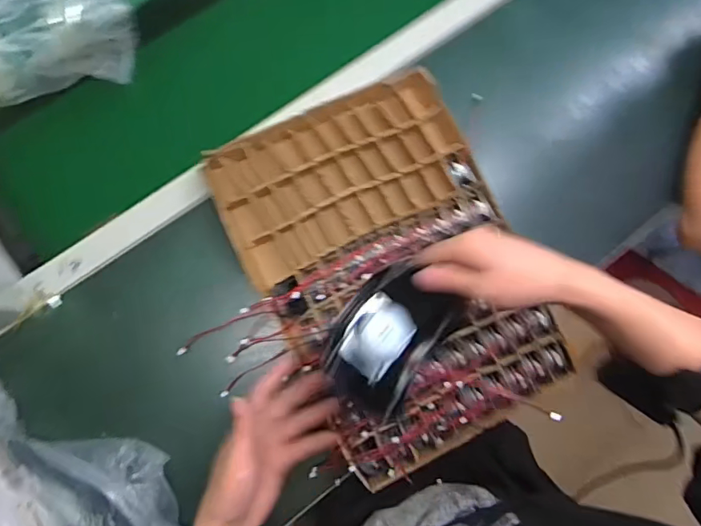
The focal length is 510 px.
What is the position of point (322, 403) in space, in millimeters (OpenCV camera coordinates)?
(-26, 136, 489)

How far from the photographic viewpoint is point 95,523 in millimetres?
618

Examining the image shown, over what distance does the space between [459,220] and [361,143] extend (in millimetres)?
159

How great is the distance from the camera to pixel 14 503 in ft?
1.973

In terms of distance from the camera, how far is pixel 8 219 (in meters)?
0.725

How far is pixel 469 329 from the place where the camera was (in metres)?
0.632

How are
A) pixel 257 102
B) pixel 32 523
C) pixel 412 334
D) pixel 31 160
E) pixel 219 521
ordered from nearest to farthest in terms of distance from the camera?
pixel 219 521 < pixel 412 334 < pixel 32 523 < pixel 31 160 < pixel 257 102

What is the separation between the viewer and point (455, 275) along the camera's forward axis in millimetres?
409

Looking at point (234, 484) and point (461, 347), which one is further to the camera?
point (461, 347)

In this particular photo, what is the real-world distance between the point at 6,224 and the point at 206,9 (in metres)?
0.422

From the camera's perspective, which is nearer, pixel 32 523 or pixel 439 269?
pixel 439 269

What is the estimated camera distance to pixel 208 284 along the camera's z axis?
0.640 m

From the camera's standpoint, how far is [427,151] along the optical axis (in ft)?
2.170

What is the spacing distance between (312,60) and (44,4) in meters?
0.379

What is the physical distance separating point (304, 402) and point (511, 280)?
0.227 meters

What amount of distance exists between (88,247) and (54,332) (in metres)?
0.112

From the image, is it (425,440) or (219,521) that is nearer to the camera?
(219,521)

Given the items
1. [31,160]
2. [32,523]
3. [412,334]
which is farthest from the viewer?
[31,160]

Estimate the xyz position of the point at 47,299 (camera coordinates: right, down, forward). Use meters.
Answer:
(-0.378, 0.045, 0.652)

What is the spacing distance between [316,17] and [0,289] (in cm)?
60.6

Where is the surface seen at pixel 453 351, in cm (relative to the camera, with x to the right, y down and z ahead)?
(13.0, 11.1, 63.3)

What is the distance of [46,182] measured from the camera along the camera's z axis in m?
0.734

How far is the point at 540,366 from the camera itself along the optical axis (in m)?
0.636
